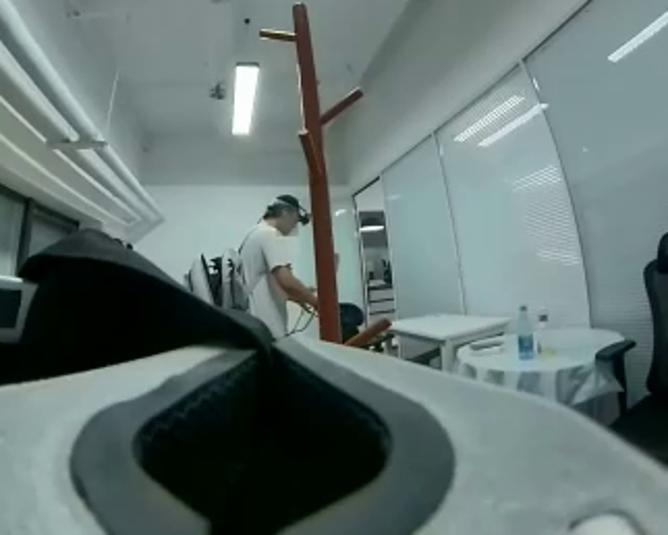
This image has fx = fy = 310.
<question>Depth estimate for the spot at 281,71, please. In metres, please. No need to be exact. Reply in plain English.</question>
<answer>The range from the camera to the spot at 281,71 is 3.0 meters.</answer>
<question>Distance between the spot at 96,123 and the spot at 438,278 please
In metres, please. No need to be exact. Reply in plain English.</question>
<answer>The direct distance between the spot at 96,123 and the spot at 438,278 works out to 3.7 meters.</answer>
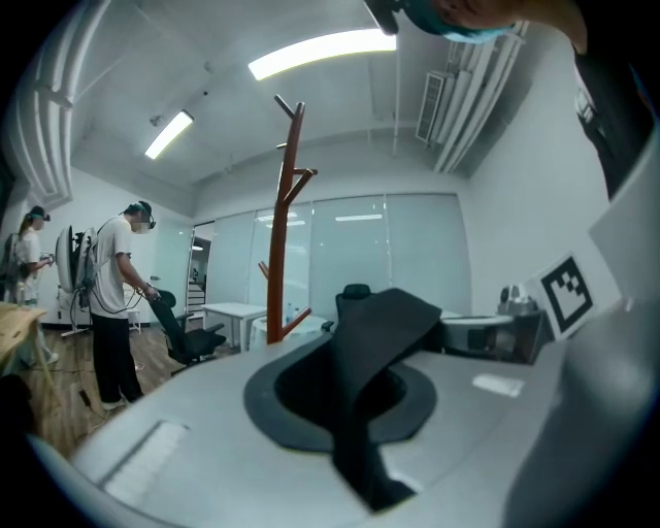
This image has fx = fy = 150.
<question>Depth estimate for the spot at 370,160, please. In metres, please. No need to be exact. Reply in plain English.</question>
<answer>The range from the camera to the spot at 370,160 is 2.3 meters.</answer>
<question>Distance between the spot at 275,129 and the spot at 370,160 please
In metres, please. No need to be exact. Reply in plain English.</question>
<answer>The direct distance between the spot at 275,129 and the spot at 370,160 works out to 1.6 meters.</answer>
